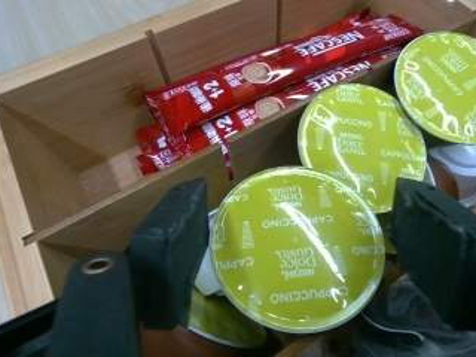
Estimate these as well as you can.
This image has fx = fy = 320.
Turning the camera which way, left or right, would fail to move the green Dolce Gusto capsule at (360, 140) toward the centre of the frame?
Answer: left
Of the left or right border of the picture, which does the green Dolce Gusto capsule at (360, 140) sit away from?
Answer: left
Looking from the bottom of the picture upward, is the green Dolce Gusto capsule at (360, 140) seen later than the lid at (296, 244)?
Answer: yes
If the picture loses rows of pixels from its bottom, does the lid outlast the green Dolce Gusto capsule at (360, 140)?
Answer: no
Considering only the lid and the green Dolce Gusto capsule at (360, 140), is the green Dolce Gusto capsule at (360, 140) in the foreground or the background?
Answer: the background
